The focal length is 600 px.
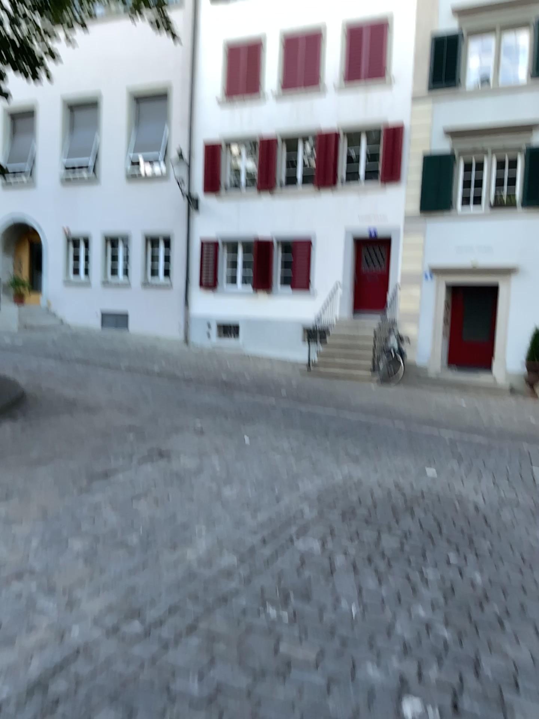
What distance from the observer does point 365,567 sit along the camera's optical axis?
3395 mm

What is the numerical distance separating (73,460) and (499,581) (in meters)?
3.21

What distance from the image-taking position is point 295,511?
14.0 feet

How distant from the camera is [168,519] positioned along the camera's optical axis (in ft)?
12.5

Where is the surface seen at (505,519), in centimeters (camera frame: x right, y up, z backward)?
(181, -128, -456)

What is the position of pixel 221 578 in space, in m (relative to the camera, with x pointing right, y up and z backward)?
(-0.24, -1.15, -3.04)

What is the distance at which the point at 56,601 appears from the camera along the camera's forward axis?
8.64ft

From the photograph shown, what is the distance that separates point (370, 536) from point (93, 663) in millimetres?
2166

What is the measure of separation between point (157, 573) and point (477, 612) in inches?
63.4

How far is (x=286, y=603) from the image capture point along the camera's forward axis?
2838 millimetres

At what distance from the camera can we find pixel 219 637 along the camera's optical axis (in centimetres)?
246

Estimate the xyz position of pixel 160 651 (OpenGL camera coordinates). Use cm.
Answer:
(-42, -116, -231)

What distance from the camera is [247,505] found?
4281 mm

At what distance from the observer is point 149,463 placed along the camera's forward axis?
195 inches

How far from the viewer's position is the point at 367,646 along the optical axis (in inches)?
99.8

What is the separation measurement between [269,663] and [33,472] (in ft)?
8.95
